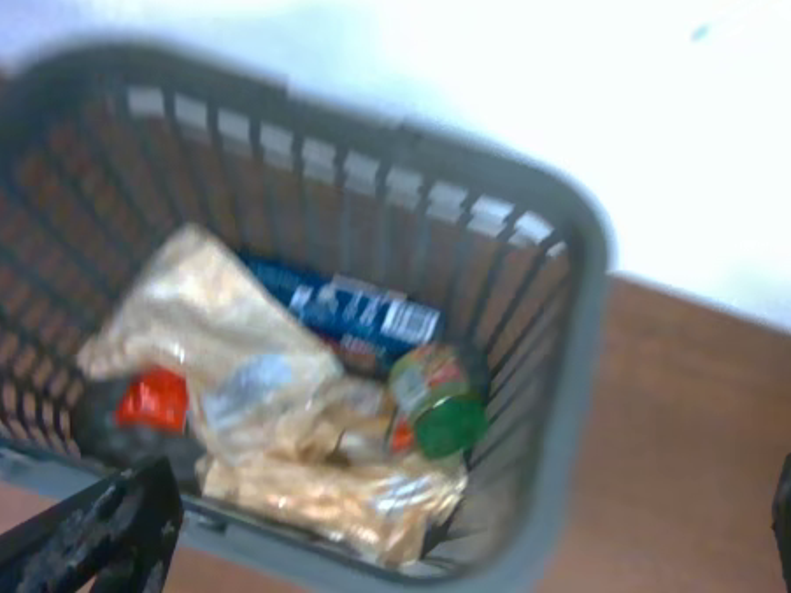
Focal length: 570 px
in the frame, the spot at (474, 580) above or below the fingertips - below
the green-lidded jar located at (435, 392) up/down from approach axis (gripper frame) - 8.8 inches down
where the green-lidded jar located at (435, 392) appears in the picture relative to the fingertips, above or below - above
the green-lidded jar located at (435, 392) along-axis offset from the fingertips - 13.1 inches
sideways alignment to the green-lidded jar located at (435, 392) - 1.7 inches left
